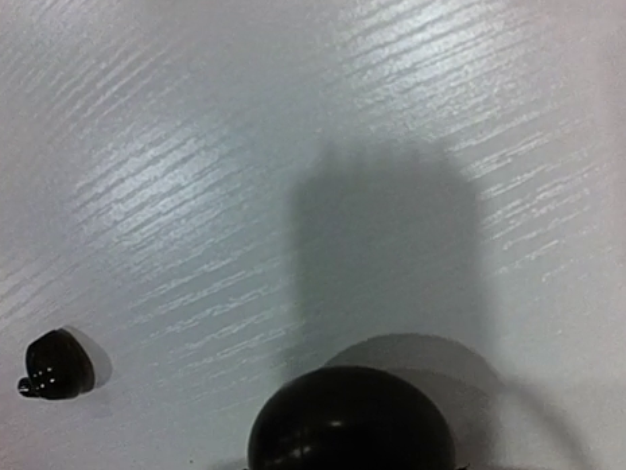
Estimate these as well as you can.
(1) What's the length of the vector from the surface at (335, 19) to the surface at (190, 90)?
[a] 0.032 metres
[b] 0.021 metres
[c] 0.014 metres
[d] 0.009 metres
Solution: [a]
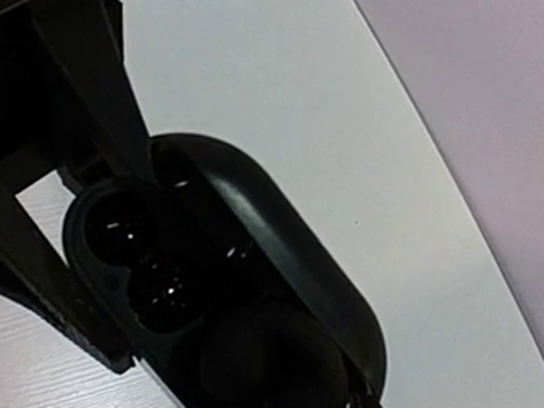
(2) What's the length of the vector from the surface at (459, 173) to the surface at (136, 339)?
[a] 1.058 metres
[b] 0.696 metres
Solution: [b]
